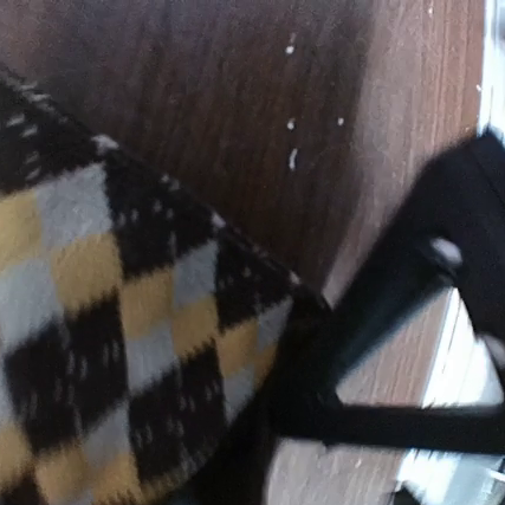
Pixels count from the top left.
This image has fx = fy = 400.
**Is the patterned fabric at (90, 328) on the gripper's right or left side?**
Compared with the jaws, the patterned fabric at (90, 328) is off to the left.

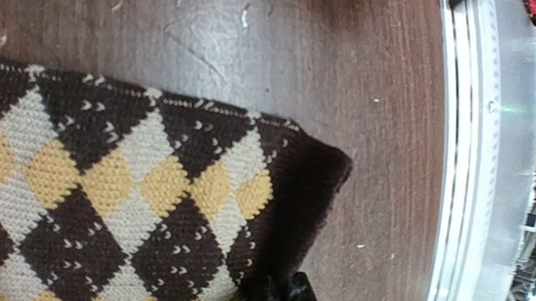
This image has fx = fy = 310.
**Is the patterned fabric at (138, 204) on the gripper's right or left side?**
Compared with the jaws, the patterned fabric at (138, 204) is off to the left.

